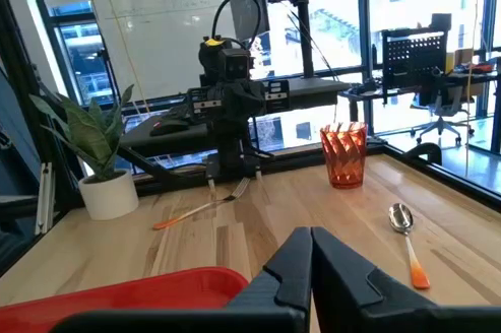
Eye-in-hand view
Verify: width of the cup > 4 centimetres?
Answer:
yep
How long is the cup in reality? A rough figure will do. Say it as you would aloud.
Answer:
thirteen centimetres
What is the true 3D distance from the cup at [341, 135] to the spoon at [400, 216]? A rough figure will do. Say it as you would aloud.
Answer:
twenty centimetres
What depth would a depth sensor at the camera report for the spoon? A rough figure will do. Say it as you would aloud.
Answer:
forty-eight centimetres
depth of the cup
A rough figure will do. Say it as you would aloud.
Answer:
sixty-one centimetres
